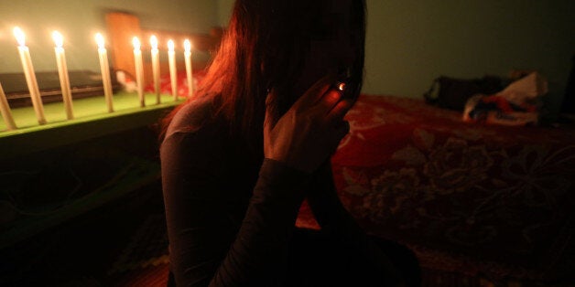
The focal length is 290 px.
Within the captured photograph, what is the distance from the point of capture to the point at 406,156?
1.26 meters

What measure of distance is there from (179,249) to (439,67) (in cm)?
241

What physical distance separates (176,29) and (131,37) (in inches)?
20.5

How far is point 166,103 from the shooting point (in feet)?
3.69

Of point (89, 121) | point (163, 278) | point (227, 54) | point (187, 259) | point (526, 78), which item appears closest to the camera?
point (187, 259)

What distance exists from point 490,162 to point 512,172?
80 millimetres

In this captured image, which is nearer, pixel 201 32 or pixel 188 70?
pixel 188 70

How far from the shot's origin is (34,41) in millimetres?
1294

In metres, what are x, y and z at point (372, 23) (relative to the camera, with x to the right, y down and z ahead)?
(0.72, -1.02, 2.44)

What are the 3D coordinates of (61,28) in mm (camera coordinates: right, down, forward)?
(-1087, -553, 1384)

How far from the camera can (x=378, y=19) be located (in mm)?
2408

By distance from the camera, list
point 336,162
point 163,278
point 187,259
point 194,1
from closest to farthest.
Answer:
point 187,259 < point 163,278 < point 336,162 < point 194,1

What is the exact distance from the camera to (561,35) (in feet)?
6.27

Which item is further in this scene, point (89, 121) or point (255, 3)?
point (89, 121)

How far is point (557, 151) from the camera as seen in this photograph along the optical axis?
1070mm

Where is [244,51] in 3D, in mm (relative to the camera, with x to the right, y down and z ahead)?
(-86, -185, 577)

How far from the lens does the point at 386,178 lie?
4.20ft

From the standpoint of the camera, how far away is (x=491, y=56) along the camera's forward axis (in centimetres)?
212

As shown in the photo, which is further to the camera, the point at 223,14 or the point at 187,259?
the point at 223,14

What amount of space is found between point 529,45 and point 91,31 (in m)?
2.77

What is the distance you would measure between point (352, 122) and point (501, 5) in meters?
1.58

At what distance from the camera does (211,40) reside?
7.81 feet

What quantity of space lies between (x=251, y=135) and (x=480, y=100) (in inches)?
62.1
